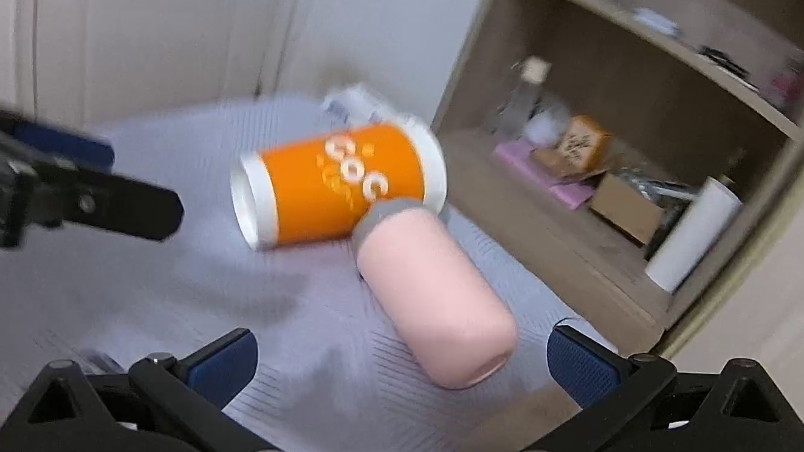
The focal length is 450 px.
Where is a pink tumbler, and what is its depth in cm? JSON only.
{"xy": [438, 301], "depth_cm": 26.0}
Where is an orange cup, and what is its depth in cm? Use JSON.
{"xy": [341, 186], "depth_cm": 29.4}
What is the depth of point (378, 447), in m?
0.217
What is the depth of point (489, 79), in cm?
73.9
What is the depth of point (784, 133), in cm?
44.9
